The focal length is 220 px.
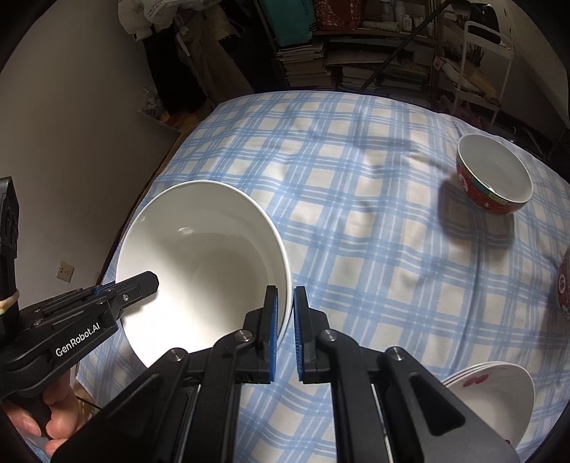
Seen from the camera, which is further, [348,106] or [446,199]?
[348,106]

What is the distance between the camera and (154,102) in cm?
73.4

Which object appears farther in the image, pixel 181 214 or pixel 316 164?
pixel 316 164

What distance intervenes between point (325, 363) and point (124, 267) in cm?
15.8

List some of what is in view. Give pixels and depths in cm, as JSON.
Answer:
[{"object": "checked tablecloth", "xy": [356, 213], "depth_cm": 21.6}]

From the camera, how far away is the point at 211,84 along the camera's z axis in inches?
30.27

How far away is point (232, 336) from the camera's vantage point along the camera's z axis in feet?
0.25

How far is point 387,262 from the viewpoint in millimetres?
183

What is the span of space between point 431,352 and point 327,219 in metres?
0.17

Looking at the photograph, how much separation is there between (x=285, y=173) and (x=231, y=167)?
0.279ft

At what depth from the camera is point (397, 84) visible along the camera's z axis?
0.68m

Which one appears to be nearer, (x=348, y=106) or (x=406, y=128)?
(x=406, y=128)

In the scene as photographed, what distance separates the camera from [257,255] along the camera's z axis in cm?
15.3

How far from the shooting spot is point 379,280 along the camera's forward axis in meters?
0.18

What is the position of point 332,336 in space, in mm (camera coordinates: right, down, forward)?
(18, 38, 75)

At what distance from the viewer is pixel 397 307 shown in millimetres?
169

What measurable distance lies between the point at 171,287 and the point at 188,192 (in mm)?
84

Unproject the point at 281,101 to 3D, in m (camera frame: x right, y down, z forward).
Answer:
(-0.004, -0.249, 0.352)
